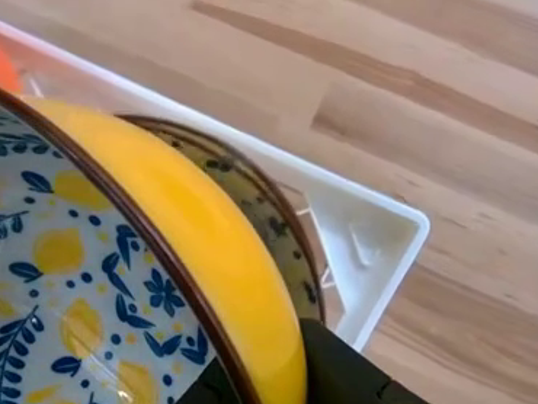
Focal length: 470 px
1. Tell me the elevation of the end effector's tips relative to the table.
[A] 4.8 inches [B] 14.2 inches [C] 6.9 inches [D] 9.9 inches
D
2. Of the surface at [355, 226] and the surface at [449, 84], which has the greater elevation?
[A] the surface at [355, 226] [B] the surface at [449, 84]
A
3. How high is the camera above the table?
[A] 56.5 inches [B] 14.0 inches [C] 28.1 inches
B
